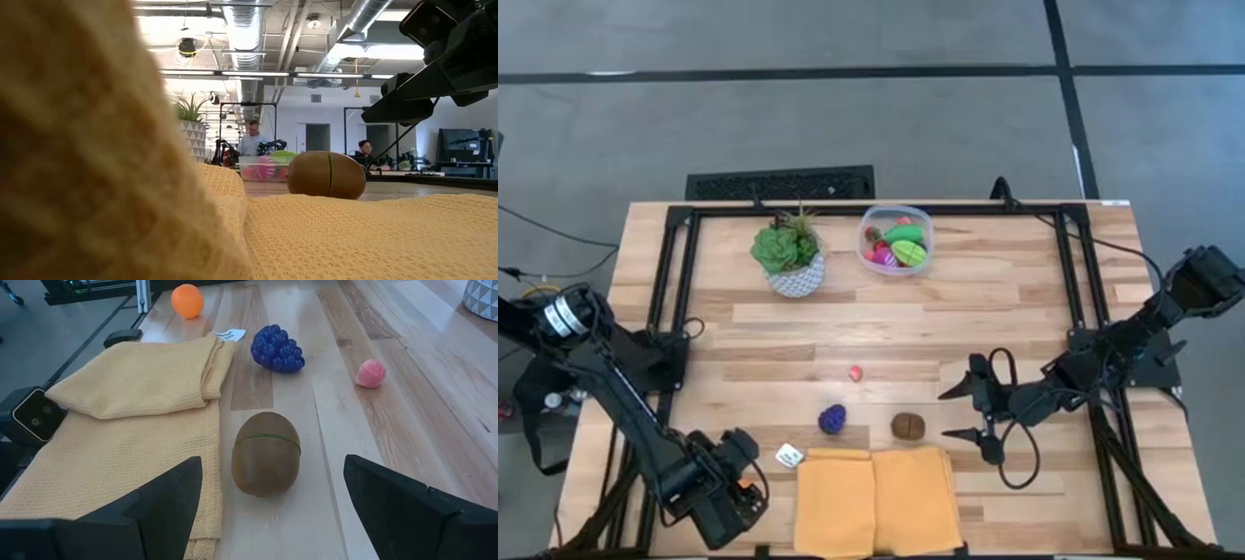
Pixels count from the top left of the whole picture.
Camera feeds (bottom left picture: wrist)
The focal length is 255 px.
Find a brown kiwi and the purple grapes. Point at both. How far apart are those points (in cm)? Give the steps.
Brown kiwi: pixel (267, 452), depth ≈ 17.3 cm
Purple grapes: pixel (278, 349), depth ≈ 27.6 cm
Difference in the image plane ≈ 10.2 cm
Depth difference = 27.6 − 17.3 = 10.3 cm
Total distance = √(difference in the image plane² + depth difference²) = √(10.2² + 10.3²) = 14.5 cm
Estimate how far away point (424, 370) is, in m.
0.276
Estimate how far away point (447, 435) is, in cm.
21.5
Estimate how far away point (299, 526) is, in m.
0.178
